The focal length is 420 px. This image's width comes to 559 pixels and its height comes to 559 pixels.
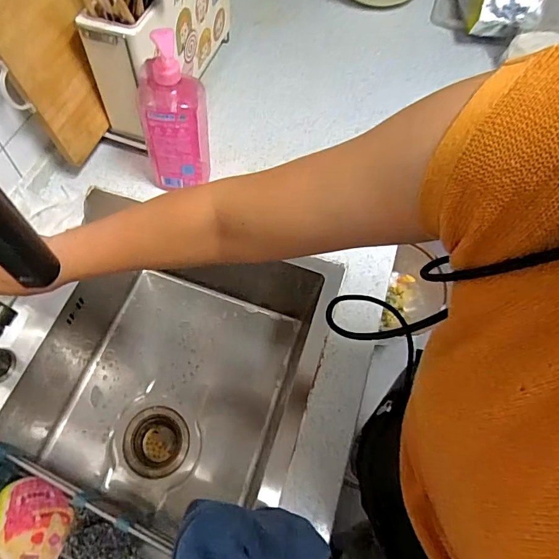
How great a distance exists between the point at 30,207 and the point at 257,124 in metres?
0.430

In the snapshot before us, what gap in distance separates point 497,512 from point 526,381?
0.093 meters

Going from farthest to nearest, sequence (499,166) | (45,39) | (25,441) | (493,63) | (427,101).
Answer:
(493,63), (25,441), (45,39), (427,101), (499,166)

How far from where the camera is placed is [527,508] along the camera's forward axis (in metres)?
0.266

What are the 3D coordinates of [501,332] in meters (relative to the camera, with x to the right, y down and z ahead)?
(0.121, 0.029, 0.263)

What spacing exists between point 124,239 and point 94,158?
40.9 centimetres

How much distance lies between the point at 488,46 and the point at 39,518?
1.143 meters

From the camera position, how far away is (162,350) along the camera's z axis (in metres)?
0.779

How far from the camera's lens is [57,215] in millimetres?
643

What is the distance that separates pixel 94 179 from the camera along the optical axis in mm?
693

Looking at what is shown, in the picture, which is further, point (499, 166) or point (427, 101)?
point (427, 101)

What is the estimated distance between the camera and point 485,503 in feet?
0.978

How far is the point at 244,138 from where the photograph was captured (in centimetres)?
77.0

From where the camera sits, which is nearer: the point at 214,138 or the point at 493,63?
the point at 214,138

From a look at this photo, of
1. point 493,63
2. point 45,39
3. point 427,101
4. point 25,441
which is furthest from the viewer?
point 493,63

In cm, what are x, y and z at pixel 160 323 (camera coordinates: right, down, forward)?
(-23.5, 8.3, 79.7)

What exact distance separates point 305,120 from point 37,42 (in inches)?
18.49

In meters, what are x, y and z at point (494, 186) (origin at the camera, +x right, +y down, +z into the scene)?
(0.100, -0.046, 0.220)

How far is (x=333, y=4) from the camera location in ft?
3.284

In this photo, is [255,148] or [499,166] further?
[255,148]

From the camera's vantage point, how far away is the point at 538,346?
0.245 metres

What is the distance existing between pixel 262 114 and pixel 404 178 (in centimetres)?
58.7

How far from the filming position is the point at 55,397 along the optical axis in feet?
2.301
